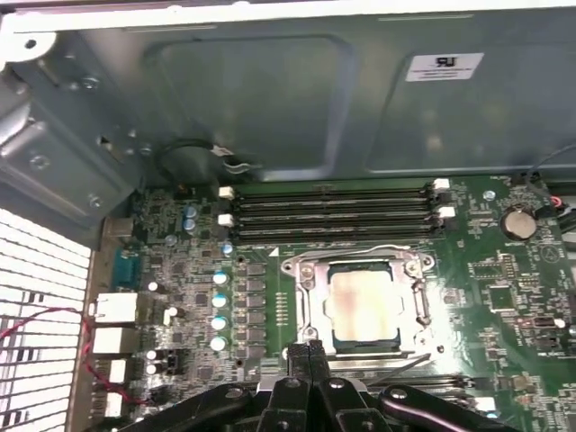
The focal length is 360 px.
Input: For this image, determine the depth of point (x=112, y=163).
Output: 186mm from the camera.
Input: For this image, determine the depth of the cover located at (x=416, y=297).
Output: 228mm from the camera.
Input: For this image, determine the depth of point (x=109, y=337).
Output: 204mm from the camera.
